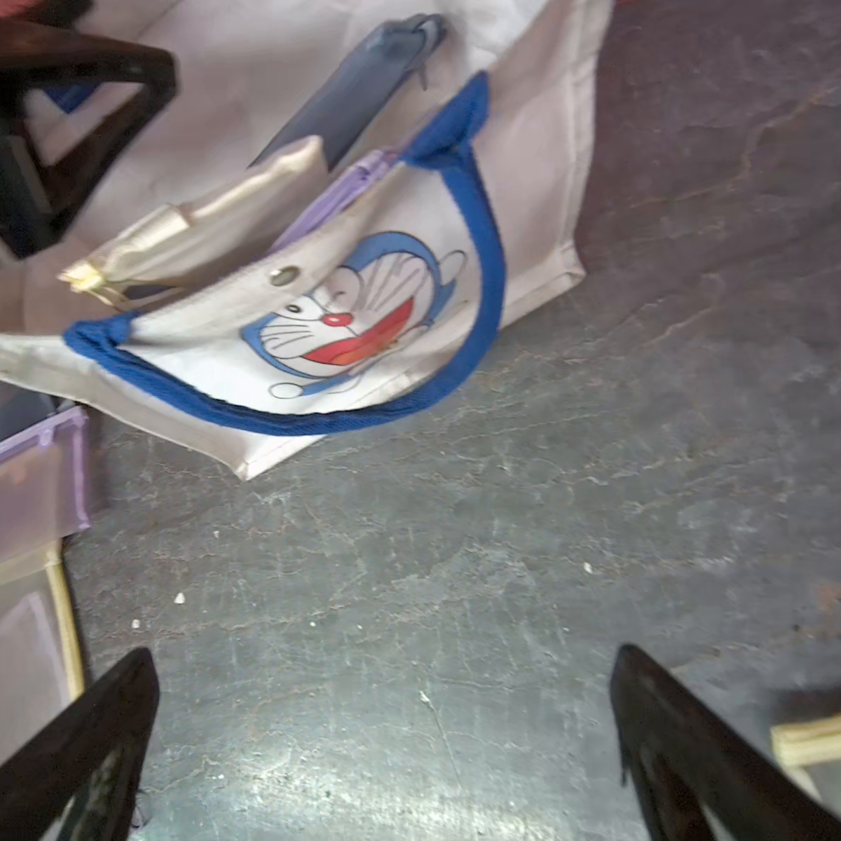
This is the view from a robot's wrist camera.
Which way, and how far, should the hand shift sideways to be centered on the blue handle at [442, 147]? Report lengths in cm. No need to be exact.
Roughly 2 cm to the right for the blue handle at [442, 147].
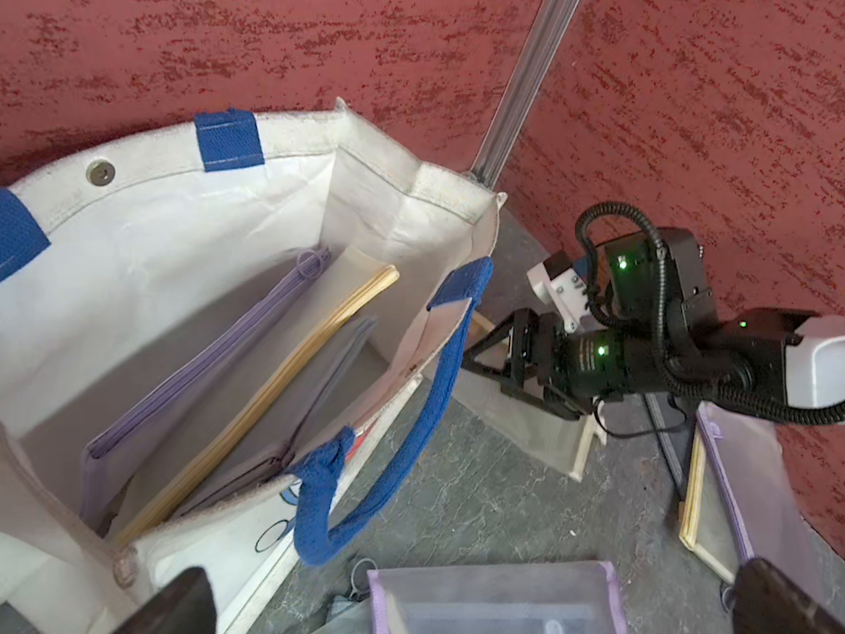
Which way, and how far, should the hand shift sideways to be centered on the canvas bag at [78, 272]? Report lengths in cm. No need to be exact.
Roughly 23 cm to the left for the canvas bag at [78, 272].
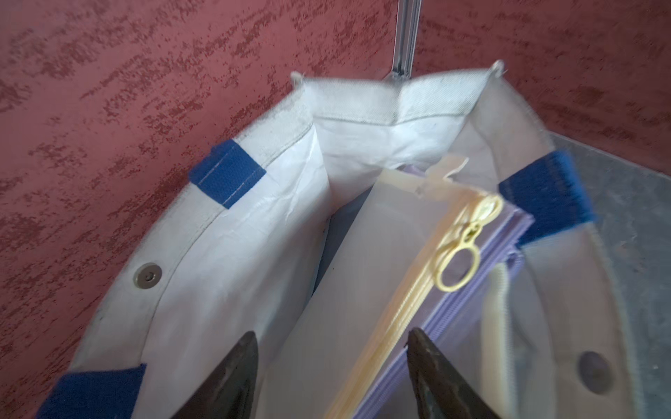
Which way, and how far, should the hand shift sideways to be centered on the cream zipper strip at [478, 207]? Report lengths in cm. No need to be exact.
Roughly 6 cm to the right for the cream zipper strip at [478, 207].
